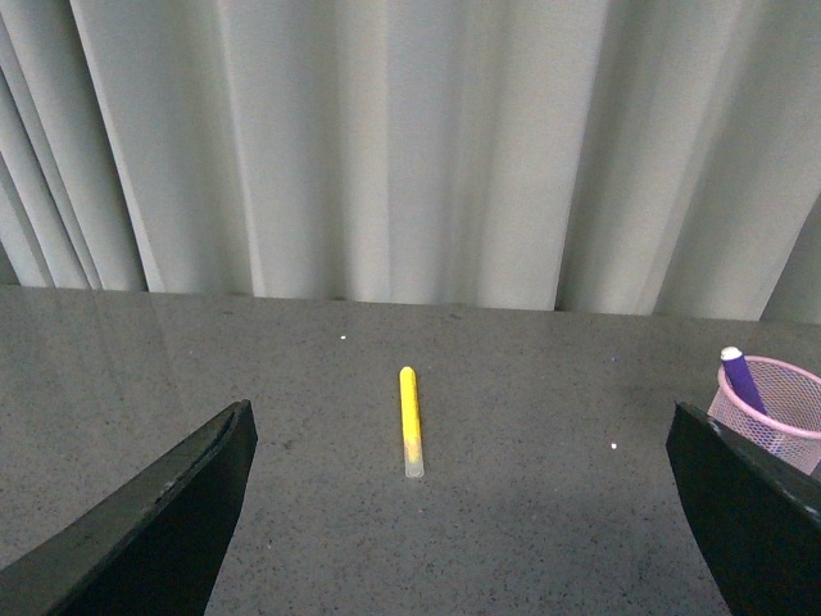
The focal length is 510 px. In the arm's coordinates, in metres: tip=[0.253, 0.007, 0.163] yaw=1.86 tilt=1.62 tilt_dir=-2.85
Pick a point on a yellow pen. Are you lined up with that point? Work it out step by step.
Yellow pen: pixel (412, 430)
Spot straight below the gripper: below the image
Gap right in the image ≈ 0.001 m
Gap up in the image ≈ 0.280 m
Image right, in the arm's axes = (cos(yaw), sin(yaw)) = (cos(1.86), sin(1.86)) = (-0.285, 0.958)
Image up, in the arm's axes = (-sin(yaw), cos(yaw)) = (-0.958, -0.285)
Move = gap right × image right + gap up × image up = 0.001 × (-0.285, 0.958) + 0.280 × (-0.958, -0.285) = (-0.269, -0.079) m
New position = tip + move = (0.253, 0.007) + (-0.269, -0.079) = (-0.016, -0.072) m
Length of the move = √((-0.269)² + (-0.079)²) = 0.280 m
Lined up (within 0.02 m)? 0.280 ≥ 0.02, so no
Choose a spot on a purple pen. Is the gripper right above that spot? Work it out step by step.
Purple pen: pixel (736, 368)
Spot straight below the gripper: below the image
Gap right in the image ≈ 0.252 m
Gap up in the image ≈ 0.251 m
Image right, in the arm's axes = (cos(yaw), sin(yaw)) = (cos(1.86), sin(1.86)) = (-0.285, 0.958)
Image up, in the arm's axes = (-sin(yaw), cos(yaw)) = (-0.958, -0.285)
Move = gap right × image right + gap up × image up = 0.252 × (-0.285, 0.958) + 0.251 × (-0.958, -0.285) = (-0.312, 0.170) m
New position = tip + move = (0.253, 0.007) + (-0.312, 0.170) = (-0.059, 0.177) m
Length of the move = √((-0.312)² + 0.170²) = 0.355 m
Lined up (within 0.02 m)? 0.355 ≥ 0.02, so no
